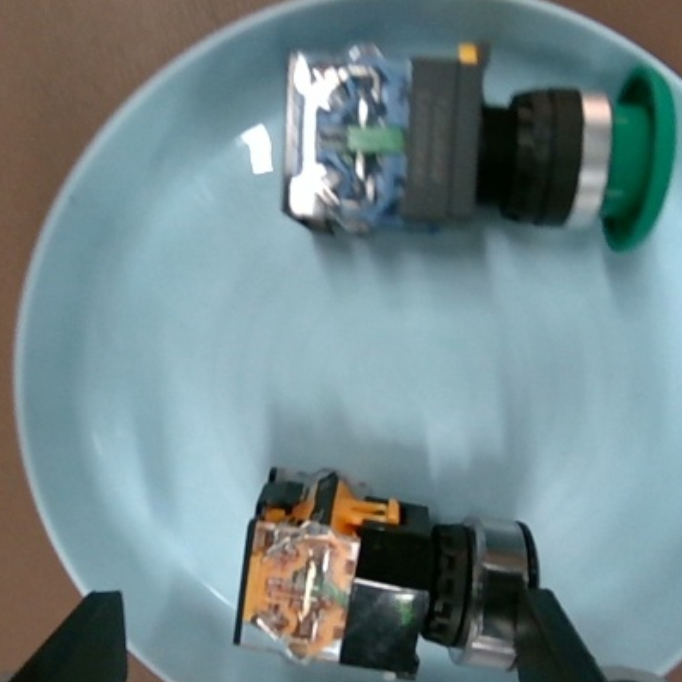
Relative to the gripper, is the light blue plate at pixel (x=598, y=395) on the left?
nope
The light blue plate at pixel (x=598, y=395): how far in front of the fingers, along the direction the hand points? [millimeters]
8 mm
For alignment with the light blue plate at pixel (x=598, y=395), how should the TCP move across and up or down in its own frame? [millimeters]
right: 69 mm; up: 50 mm
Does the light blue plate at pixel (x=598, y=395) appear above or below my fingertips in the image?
above
